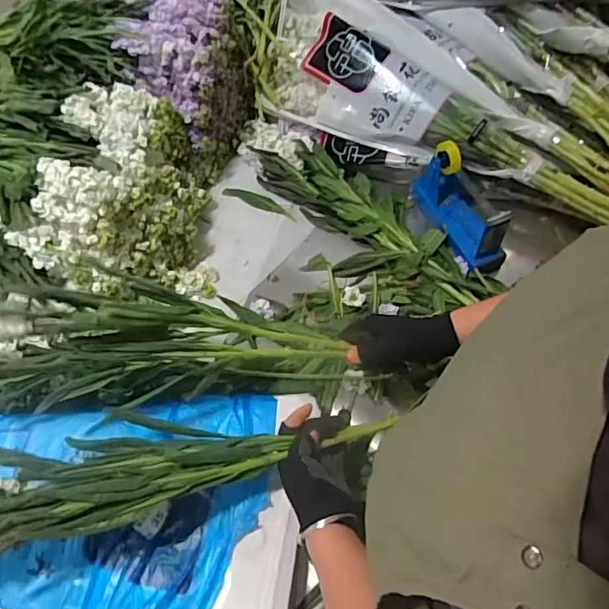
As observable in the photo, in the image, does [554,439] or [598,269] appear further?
[598,269]

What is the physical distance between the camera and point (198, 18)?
882 millimetres

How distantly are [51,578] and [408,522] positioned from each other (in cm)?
48.0

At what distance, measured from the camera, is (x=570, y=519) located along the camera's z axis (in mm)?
217

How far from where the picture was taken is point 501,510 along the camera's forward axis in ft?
0.80

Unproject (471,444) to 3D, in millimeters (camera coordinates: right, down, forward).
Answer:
(94, 79, 287)

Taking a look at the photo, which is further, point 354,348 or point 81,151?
point 81,151

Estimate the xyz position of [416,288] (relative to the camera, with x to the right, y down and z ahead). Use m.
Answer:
(0.179, -0.025, 0.812)

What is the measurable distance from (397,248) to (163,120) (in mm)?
433

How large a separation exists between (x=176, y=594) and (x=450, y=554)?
0.43 metres

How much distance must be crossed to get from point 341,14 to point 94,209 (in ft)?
1.81

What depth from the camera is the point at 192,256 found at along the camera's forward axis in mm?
881

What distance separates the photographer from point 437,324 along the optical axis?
2.015 ft

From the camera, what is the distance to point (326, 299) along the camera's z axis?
823 mm

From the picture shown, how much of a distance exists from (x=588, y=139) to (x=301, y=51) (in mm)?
515

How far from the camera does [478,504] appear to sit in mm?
258

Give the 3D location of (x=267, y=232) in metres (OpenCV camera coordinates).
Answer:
(-0.065, -0.129, 0.903)

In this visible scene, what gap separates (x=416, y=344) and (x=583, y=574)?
16.38 inches

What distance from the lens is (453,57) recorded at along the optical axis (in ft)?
2.83

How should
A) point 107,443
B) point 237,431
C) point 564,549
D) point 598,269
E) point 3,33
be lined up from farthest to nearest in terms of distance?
point 3,33
point 237,431
point 107,443
point 598,269
point 564,549

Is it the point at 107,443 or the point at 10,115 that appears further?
the point at 10,115

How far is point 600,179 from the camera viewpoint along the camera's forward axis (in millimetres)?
794

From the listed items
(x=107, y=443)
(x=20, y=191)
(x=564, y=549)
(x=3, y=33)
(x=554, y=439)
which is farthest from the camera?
(x=3, y=33)
